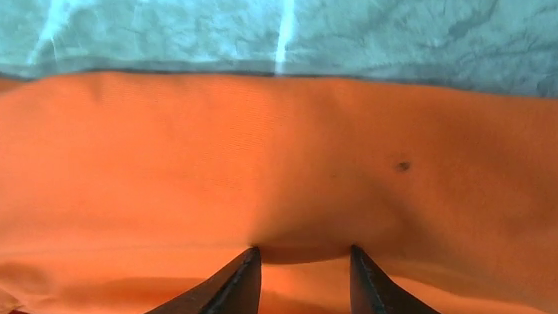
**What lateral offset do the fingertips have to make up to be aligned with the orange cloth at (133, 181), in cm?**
6.5 cm to the left.

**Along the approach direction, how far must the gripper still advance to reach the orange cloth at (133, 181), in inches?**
0.8 in.

